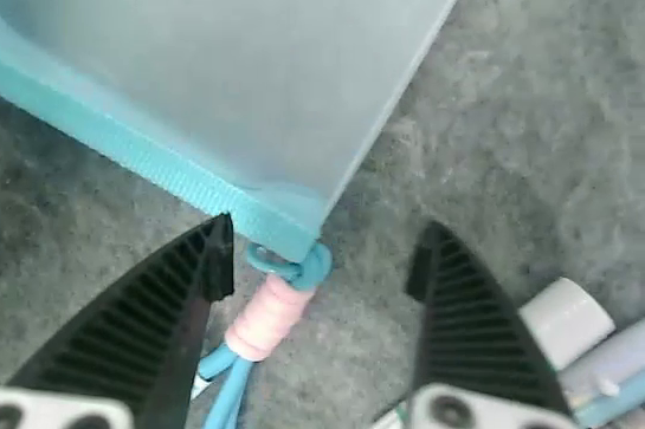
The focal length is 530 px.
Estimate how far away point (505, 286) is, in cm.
17.9
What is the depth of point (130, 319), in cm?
9.4
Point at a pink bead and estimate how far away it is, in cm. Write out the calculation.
Pixel: (268, 319)
Endpoints: (249, 302), (288, 331)
Size in pixels = √((288 − 249)² + (331 − 302)²) = 49 px
Actual size ≈ 1.5 cm
Depth = focal length × actual size / size in pixels = 530 × 1.5 / 49 = 16.2 cm
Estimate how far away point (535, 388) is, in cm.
8.1
